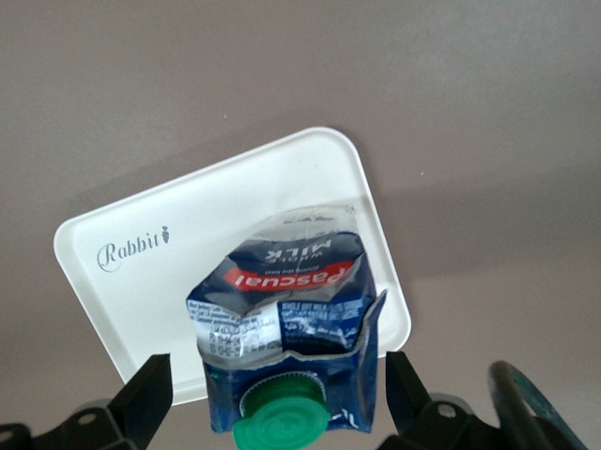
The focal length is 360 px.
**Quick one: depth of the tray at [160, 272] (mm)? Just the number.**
343

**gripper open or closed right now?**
open

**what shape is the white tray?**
It's a rectangle with rounded corners.

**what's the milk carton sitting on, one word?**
tray

